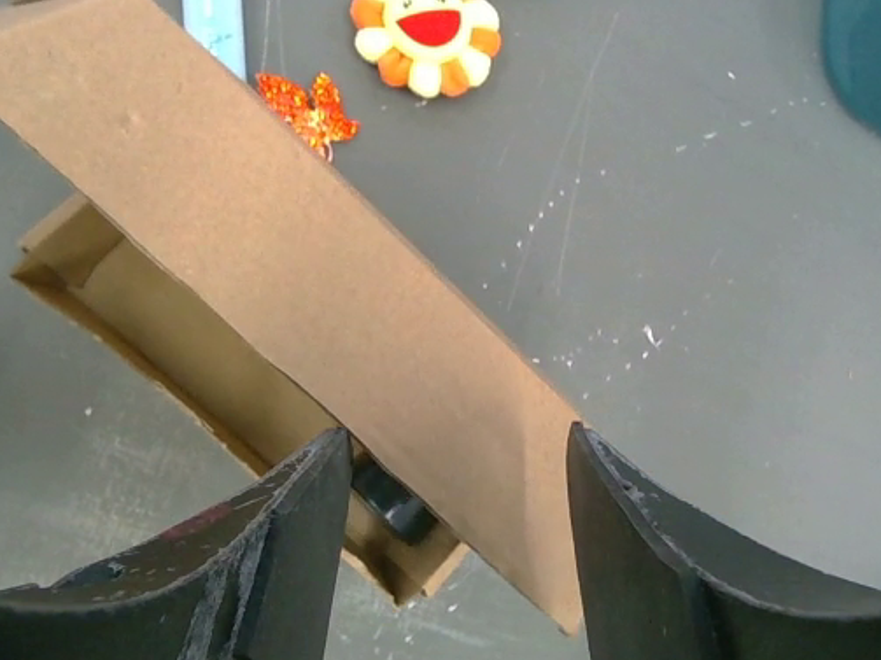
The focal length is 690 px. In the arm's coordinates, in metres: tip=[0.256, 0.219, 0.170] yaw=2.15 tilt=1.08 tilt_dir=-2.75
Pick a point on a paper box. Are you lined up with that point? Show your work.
Paper box: at (209, 247)
Where the gripper would land, going straight down: (442, 444)
Error right in the image ≈ -0.053 m
Error up in the image ≈ 0.041 m
Image right, in the arm's axes = (cos(yaw), sin(yaw)) = (cos(2.15), sin(2.15)) = (-0.547, 0.837)
Image up, in the arm's axes = (-sin(yaw), cos(yaw)) = (-0.837, -0.547)
Move = error right × image right + error up × image up = -0.053 × (-0.547, 0.837) + 0.041 × (-0.837, -0.547) = (-0.005, -0.067) m
Goal = tip + move = (0.256, 0.219) + (-0.005, -0.067) = (0.251, 0.152) m
Distance to move = √((-0.005)² + (-0.067)²) = 0.067 m
Lined up (within 0.02 m)? 0.067 ≥ 0.02, so no
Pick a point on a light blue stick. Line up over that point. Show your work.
Light blue stick: at (214, 27)
Where the gripper would land, going straight down: (442, 444)
Error right in the image ≈ -0.065 m
Error up in the image ≈ 0.173 m
Image right, in the arm's axes = (cos(yaw), sin(yaw)) = (cos(2.15), sin(2.15)) = (-0.547, 0.837)
Image up, in the arm's axes = (-sin(yaw), cos(yaw)) = (-0.837, -0.547)
Move = error right × image right + error up × image up = -0.065 × (-0.547, 0.837) + 0.173 × (-0.837, -0.547) = (-0.109, -0.149) m
Goal = tip + move = (0.256, 0.219) + (-0.109, -0.149) = (0.147, 0.070) m
Distance to move = √((-0.109)² + (-0.149)²) = 0.185 m
Lined up to begin with (within 0.02 m)? 0.185 ≥ 0.02, so no
